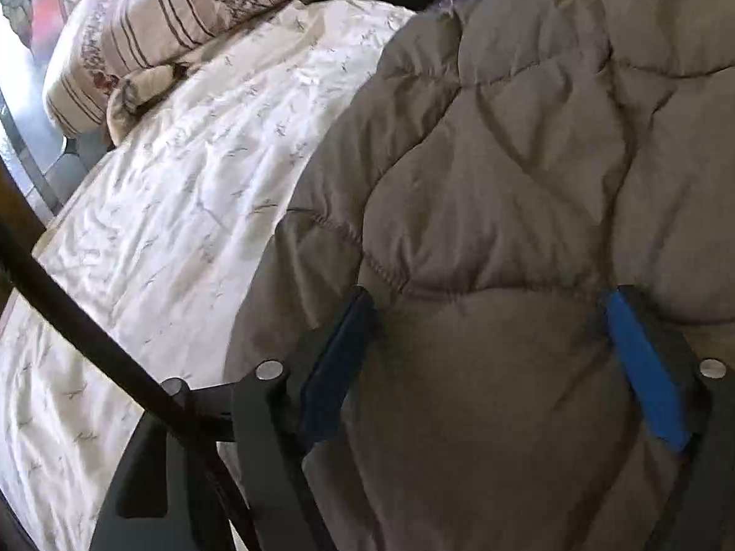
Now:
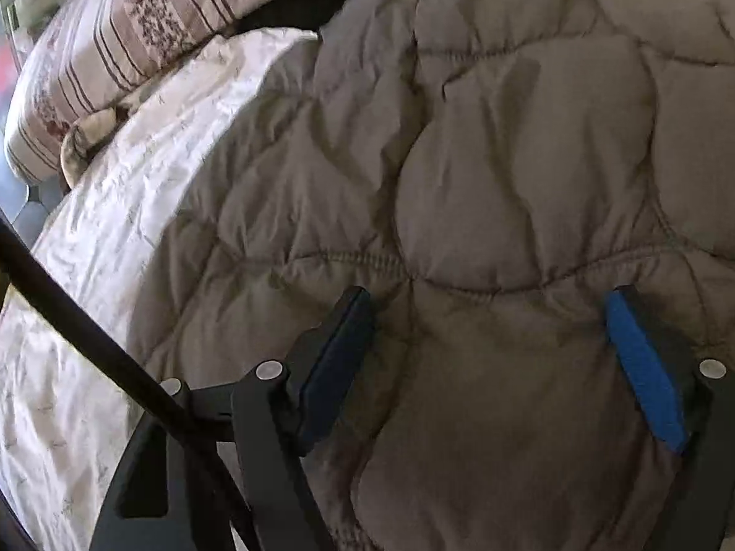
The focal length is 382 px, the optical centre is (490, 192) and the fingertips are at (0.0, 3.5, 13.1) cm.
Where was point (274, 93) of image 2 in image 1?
[404, 74]
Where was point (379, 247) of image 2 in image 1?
[594, 282]
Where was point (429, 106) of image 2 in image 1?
[636, 130]
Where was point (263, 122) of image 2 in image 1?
[403, 108]
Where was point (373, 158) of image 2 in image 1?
[593, 183]
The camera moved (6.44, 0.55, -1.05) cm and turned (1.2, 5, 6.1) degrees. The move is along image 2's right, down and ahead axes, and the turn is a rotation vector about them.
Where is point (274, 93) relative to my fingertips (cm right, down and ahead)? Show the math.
Match in image 1: (404, 74)
Lens distortion: too large to triangulate
Depth by eye ≈ 18.8 cm
Right of the camera ≈ -12.3 cm
Down from the camera ≈ -5.6 cm
Offset = (right, down, depth) − fingertips = (-12.3, -5.6, 18.8) − (0.0, 3.5, 13.1) = (-12.3, -9.1, 5.7) cm
Would the fingertips close on that exact spot? no
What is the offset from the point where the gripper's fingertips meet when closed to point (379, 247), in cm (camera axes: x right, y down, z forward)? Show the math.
Match in image 1: (594, 282)
Lens distortion: small
With the camera's turn undone = (594, 282) rotated by (-1.2, -5, -6.1) degrees = (569, 279)
Shift in x = 569 − 379 = 190 px
Pixels from centre = 569 − 490 = 79 px
Depth = (focal length × move right − pixels from centre × move ahead) / shift = (382 × 6.44 − 79 × (-1.05)) / 190 = (2460.08 − (-82.95)) / 190 = 2543.03 / 190 = 13.4 cm
Right of the camera = (x − centre x) × depth / focal length = (379 − 490) × 13.4 / 382 = -3.9 cm
Down from the camera = (y − centre y) × depth / focal length = (247 − 192) × 13.4 / 382 = 1.9 cm
Offset = (right, down, depth) − fingertips = (-3.9, 1.9, 13.4) − (0.0, 3.5, 13.1) = (-3.9, -1.6, 0.3) cm
Would the fingertips close on that exact spot? maybe
